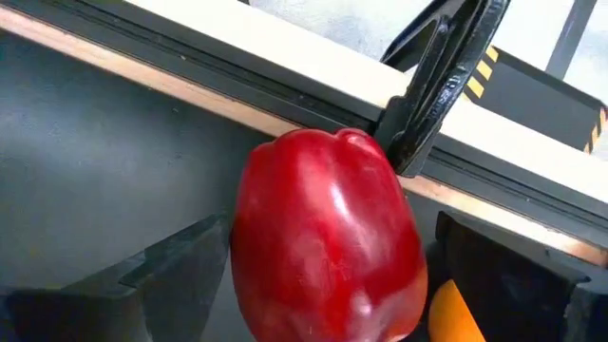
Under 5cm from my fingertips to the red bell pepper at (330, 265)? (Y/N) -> Y.
